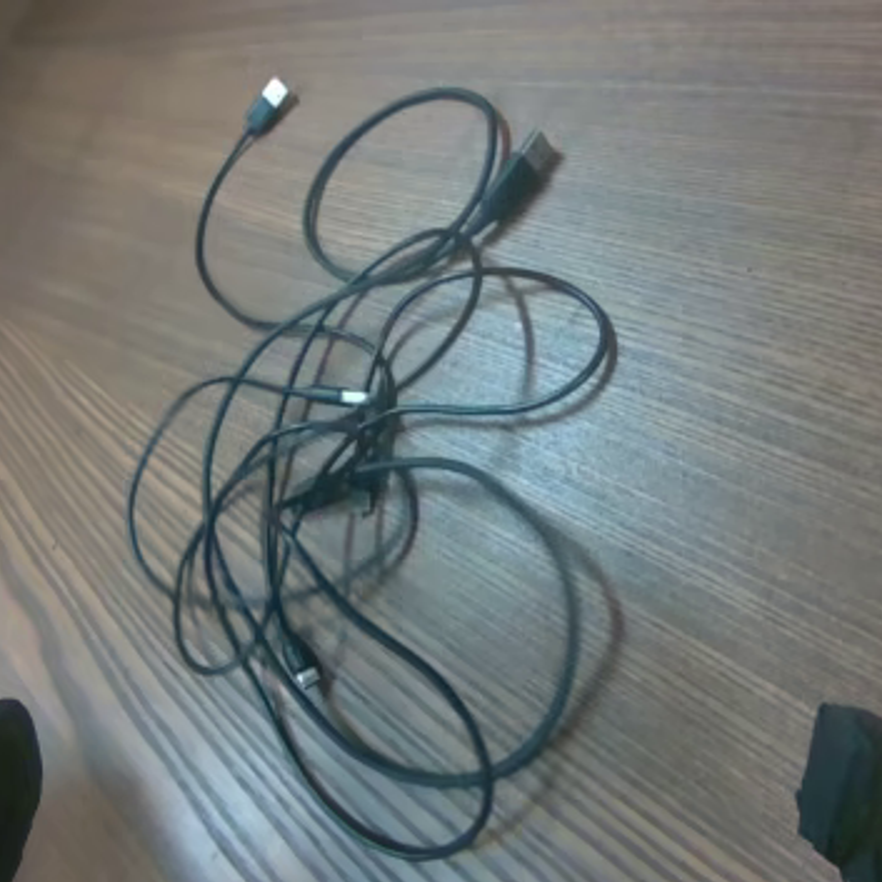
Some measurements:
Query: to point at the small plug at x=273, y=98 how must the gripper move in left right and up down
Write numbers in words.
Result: Left: ten centimetres, then up: six centimetres
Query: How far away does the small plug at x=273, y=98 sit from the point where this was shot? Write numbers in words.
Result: Forty-six centimetres
